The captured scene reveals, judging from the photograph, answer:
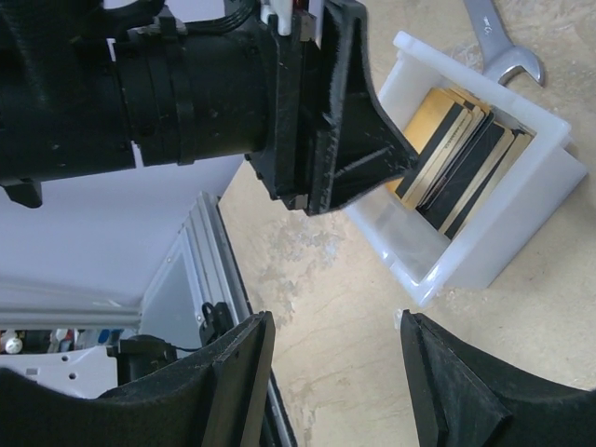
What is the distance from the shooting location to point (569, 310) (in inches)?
8.82

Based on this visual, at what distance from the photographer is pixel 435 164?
0.303 metres

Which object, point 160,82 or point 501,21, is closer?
point 160,82

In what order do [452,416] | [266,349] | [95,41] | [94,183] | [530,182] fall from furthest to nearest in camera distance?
1. [94,183]
2. [530,182]
3. [95,41]
4. [266,349]
5. [452,416]

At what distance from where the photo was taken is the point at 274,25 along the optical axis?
156 mm

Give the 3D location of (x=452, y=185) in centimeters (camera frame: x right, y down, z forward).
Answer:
(11.4, -2.8, 28.9)

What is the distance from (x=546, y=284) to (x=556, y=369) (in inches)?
2.01

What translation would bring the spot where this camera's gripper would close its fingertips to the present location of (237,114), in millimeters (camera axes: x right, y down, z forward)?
(-40, -74, 26)

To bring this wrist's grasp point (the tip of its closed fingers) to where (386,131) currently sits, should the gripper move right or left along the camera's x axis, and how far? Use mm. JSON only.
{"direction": "right", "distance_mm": 31}

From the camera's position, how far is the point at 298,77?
0.164m

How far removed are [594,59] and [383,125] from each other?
15.7 cm

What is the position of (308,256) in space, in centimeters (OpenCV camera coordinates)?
(1.3, 3.5, 43.4)

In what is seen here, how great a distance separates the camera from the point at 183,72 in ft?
0.523

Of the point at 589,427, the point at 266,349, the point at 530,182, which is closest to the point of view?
the point at 589,427

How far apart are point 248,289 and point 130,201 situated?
0.260 meters

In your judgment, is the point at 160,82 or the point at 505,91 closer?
the point at 160,82

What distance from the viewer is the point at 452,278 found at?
0.229 meters

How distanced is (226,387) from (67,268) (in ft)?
2.430

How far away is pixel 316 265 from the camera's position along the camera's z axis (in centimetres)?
42.1

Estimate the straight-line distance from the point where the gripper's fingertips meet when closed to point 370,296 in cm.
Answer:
21.6

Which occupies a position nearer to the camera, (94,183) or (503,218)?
(503,218)

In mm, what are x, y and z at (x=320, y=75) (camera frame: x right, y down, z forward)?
(10, -62, 171)

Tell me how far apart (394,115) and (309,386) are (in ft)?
0.888

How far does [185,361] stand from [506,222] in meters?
0.199

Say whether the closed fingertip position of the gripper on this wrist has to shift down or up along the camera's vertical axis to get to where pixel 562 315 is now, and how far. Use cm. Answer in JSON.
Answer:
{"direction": "down", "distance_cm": 2.7}

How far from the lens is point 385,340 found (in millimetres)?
333

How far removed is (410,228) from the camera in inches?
11.45
